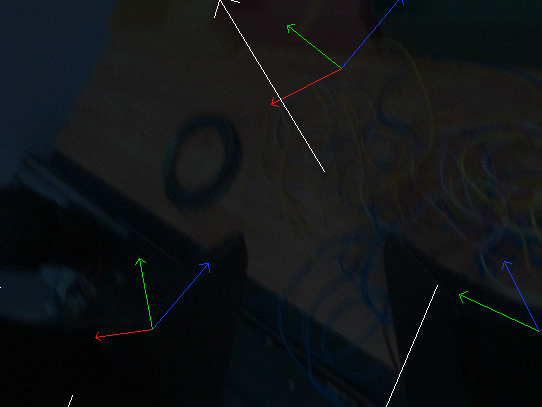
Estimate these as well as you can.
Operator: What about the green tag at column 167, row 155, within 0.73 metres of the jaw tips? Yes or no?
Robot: yes
